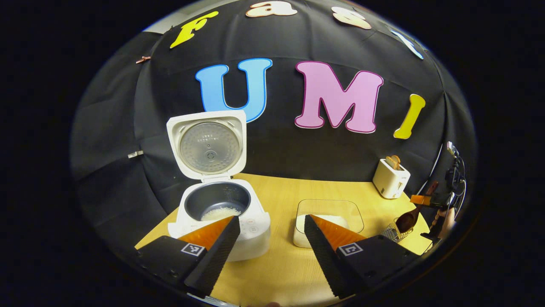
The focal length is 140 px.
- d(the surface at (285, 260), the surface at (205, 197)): 14 inches
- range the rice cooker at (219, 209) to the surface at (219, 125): 13 inches
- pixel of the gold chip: gold chip not found
